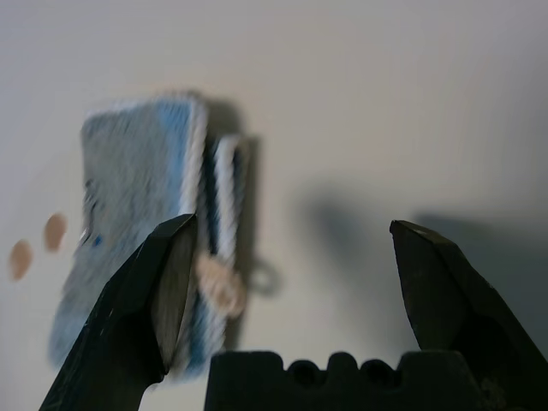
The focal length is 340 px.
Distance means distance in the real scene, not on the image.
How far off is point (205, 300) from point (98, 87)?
7.67 inches

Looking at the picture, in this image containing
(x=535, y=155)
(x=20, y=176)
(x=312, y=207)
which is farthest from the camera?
(x=20, y=176)

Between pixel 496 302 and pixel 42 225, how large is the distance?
32.4cm

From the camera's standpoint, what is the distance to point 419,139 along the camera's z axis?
0.430 ft

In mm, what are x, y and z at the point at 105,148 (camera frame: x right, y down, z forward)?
(-106, -37, 216)

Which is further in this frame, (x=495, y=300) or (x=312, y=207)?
(x=312, y=207)

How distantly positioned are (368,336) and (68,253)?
234 millimetres

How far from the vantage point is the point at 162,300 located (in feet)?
0.26

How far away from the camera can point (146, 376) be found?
0.08 m

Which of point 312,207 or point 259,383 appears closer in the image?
point 259,383

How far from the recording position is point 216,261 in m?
0.16

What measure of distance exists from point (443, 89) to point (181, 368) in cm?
17.1

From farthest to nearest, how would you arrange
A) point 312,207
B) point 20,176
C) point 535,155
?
point 20,176
point 312,207
point 535,155

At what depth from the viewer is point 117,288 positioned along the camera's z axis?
0.08 m

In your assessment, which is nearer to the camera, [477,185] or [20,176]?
[477,185]

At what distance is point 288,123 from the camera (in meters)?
0.16

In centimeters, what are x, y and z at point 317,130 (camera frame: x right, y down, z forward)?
(2.2, -3.4, 15.5)

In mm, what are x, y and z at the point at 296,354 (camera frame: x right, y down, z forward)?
(12, 67, 150)

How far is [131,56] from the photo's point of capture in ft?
0.78

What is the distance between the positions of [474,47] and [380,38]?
0.120ft

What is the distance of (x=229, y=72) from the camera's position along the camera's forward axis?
187 mm

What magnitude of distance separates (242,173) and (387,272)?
3.22 inches

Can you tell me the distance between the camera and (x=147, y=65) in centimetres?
22.6
